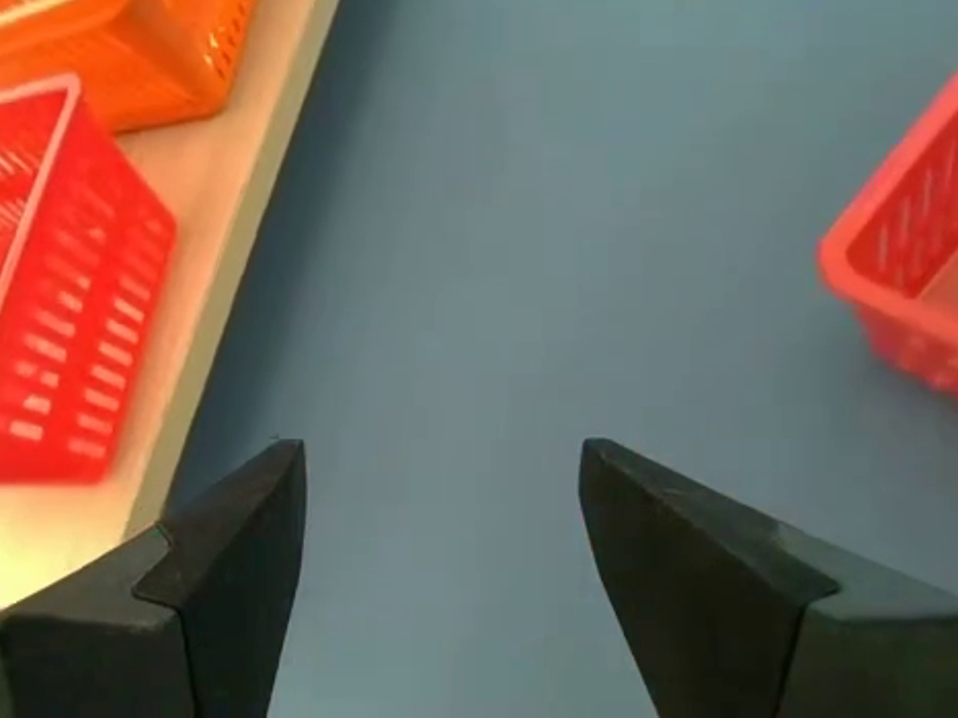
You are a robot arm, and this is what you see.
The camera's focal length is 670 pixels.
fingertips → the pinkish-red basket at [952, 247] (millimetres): 139
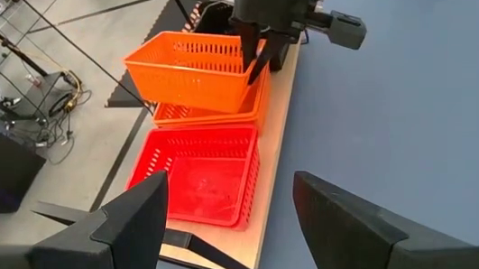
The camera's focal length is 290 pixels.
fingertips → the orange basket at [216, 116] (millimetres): 244
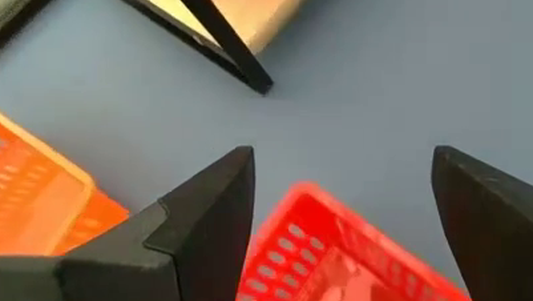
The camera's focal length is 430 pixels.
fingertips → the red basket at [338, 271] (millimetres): 125
